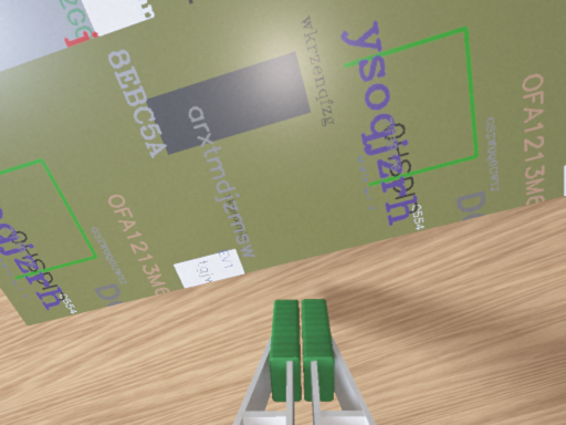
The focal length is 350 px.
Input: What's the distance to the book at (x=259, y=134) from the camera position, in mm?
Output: Maybe 100 mm.
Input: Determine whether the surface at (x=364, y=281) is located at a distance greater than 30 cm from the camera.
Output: No
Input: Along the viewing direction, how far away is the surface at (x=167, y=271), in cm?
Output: Around 11.8 cm.
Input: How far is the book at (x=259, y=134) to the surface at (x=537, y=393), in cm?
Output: Around 18.4 cm, point to point.
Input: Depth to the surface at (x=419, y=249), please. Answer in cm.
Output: About 14.1 cm from the camera.
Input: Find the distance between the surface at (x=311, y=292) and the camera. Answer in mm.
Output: That's 150 mm.
